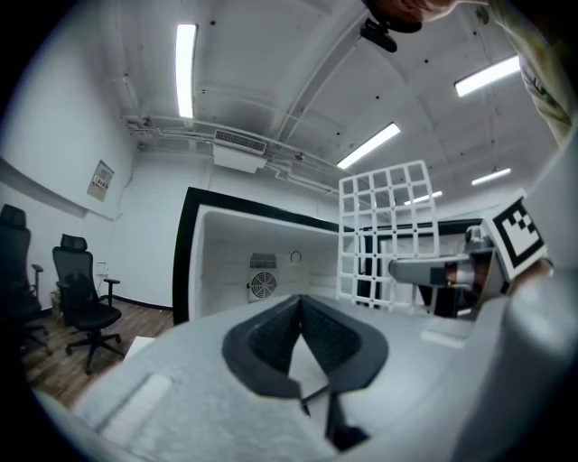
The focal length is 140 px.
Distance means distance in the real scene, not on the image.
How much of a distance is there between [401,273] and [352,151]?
8.297 feet

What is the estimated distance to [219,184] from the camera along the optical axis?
2.529m

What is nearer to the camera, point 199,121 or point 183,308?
point 183,308

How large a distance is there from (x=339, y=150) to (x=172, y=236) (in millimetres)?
3958

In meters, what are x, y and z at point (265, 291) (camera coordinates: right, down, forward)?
(-0.086, 0.193, 0.400)

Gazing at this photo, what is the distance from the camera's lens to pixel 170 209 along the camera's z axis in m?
2.066

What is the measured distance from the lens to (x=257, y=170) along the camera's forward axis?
2927mm

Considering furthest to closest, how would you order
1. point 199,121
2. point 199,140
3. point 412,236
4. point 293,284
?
1. point 199,140
2. point 199,121
3. point 293,284
4. point 412,236

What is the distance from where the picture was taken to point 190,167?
7.497ft

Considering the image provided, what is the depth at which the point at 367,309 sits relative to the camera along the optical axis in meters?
0.075

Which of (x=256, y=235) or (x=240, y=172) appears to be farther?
(x=240, y=172)

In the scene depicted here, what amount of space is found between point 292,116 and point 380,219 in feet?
15.579

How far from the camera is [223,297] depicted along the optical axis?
1.093 feet

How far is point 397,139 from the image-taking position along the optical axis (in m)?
2.213

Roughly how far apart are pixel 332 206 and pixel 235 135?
2957 mm

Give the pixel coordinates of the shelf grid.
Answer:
(388, 235)

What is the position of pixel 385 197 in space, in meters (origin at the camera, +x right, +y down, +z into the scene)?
(3.594, -1.289, 4.641)

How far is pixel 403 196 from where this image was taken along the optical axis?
164.52 inches
